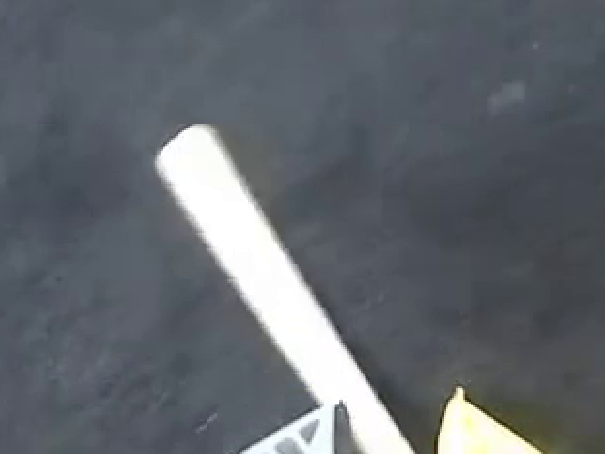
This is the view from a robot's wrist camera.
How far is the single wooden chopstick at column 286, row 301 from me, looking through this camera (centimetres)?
12.6
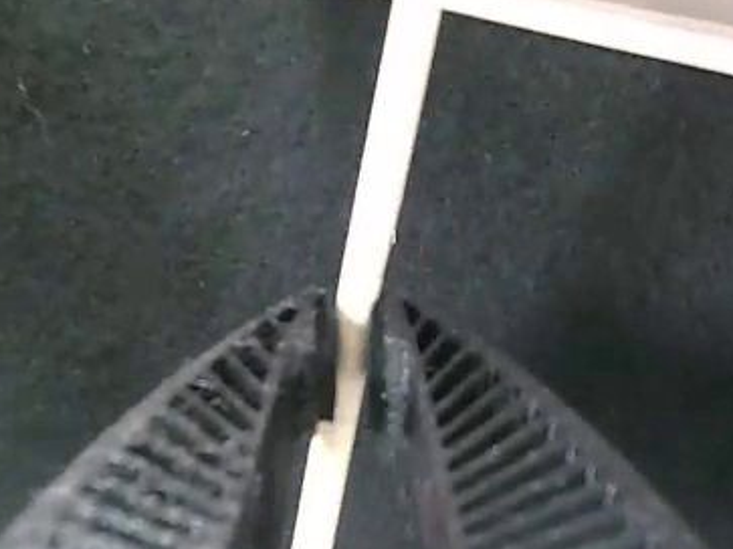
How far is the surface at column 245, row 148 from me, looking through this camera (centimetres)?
17.0
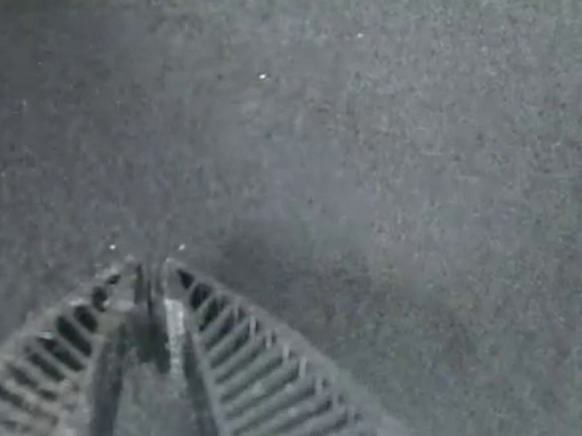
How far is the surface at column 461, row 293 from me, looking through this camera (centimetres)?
17.3
